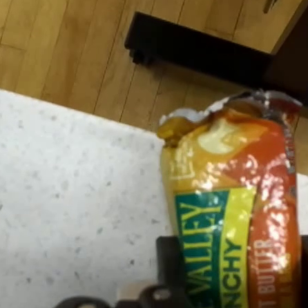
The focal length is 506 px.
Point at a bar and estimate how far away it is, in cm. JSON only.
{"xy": [233, 198], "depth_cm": 14.8}
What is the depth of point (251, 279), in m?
0.150
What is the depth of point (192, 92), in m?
0.988
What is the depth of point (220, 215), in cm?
14.9
